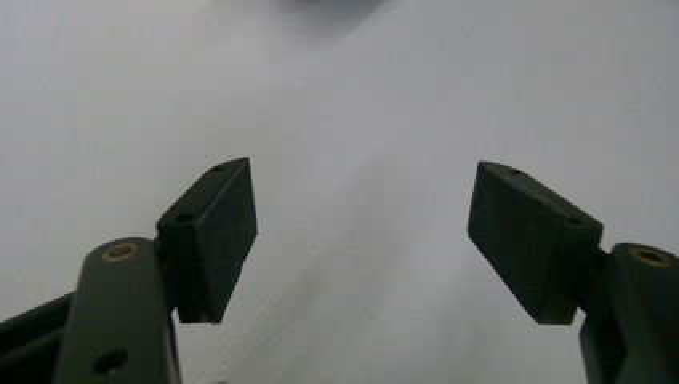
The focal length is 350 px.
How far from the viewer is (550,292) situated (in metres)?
0.079

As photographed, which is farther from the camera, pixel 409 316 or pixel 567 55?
pixel 567 55

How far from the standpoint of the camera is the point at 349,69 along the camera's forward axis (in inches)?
8.13

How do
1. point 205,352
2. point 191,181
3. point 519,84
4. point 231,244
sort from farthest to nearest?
point 519,84
point 191,181
point 205,352
point 231,244

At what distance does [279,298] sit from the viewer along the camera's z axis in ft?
0.504

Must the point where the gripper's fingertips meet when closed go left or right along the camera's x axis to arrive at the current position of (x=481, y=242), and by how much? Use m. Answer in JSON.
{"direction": "right", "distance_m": 0.038}

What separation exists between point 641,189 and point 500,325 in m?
0.105

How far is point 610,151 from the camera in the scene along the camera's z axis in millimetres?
183

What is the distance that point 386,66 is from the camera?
207 millimetres

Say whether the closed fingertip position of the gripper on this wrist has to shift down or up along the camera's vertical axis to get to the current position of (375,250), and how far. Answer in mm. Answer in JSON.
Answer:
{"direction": "down", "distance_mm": 32}

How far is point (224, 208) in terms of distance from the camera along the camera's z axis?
0.286ft

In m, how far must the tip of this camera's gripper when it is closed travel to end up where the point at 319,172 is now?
0.074

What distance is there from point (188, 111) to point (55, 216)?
0.275 ft

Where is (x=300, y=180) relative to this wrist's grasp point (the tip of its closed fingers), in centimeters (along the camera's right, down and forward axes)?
(-2.5, -0.2, 7.0)

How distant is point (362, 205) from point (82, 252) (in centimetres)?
13.5

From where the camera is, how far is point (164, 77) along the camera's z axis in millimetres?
206

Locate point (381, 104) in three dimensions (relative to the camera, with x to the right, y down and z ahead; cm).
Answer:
(2.4, -4.9, 19.6)

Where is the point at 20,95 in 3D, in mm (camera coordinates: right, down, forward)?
(-186, -57, 201)

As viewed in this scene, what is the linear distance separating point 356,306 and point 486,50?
169 millimetres

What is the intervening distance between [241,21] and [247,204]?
17.0 centimetres

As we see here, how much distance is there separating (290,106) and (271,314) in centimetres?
11.2

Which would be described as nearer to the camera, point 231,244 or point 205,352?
point 231,244

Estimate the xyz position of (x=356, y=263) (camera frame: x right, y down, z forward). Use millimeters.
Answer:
(8, 33, 160)

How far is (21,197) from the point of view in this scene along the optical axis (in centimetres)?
17.5

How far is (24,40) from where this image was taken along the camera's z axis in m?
0.219

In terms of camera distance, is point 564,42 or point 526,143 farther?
point 564,42

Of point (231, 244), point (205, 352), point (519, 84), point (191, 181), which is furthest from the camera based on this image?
point (519, 84)
